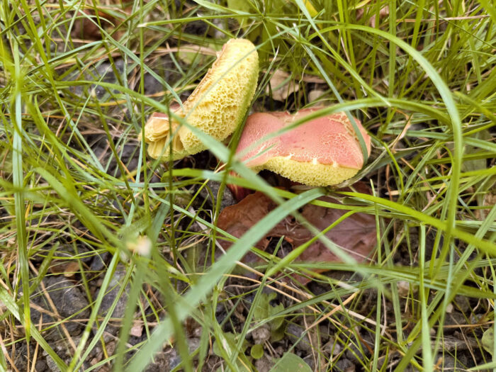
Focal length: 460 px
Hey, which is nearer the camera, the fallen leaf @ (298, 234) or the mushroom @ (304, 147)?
mushroom
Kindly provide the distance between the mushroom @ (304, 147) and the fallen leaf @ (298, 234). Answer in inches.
1.8
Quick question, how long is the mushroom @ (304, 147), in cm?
4.9
